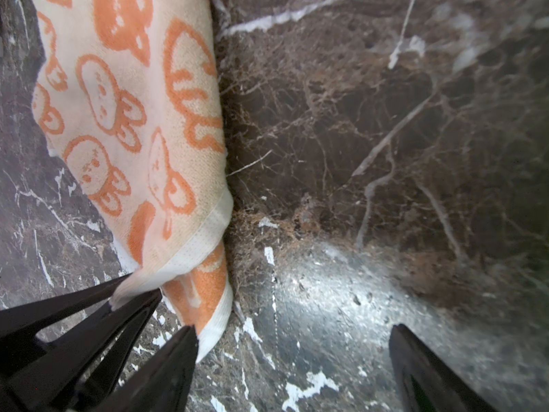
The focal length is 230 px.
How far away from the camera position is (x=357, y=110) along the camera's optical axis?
0.108 metres

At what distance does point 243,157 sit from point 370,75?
0.266ft

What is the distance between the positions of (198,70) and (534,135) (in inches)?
5.87

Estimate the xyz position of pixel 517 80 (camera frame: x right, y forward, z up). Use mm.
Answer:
(90, 78, 43)

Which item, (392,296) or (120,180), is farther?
(120,180)

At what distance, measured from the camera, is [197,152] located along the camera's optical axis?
0.415ft

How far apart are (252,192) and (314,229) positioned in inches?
1.76

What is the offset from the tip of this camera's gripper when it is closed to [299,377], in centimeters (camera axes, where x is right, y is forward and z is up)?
(1.0, 5.6, -5.4)

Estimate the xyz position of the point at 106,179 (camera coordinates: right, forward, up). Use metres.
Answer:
(-0.133, 0.195, 0.020)

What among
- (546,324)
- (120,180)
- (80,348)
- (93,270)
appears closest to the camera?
(546,324)

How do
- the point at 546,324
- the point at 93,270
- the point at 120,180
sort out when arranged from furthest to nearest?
the point at 93,270, the point at 120,180, the point at 546,324

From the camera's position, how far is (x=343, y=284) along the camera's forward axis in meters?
0.124

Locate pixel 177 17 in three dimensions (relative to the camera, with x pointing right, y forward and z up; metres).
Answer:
(-0.049, 0.122, 0.090)

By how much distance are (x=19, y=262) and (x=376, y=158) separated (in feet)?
1.732

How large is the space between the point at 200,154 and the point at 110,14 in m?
0.111

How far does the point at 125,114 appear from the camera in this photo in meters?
0.168

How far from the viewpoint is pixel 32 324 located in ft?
0.451

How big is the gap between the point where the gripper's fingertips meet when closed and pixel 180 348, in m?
0.041

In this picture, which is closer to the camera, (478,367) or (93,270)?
(478,367)

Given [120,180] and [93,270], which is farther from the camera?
[93,270]

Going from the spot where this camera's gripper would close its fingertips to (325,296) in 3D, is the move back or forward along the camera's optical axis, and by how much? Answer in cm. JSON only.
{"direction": "forward", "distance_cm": 3.7}

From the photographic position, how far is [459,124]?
0.292ft

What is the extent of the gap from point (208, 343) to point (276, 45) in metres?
0.182

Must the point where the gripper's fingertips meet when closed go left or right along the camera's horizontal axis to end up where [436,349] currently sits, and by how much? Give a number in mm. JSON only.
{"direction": "right", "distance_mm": 72}

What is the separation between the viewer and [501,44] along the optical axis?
7.9 cm

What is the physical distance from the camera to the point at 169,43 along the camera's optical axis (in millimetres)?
123

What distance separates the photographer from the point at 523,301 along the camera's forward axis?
8.6 cm
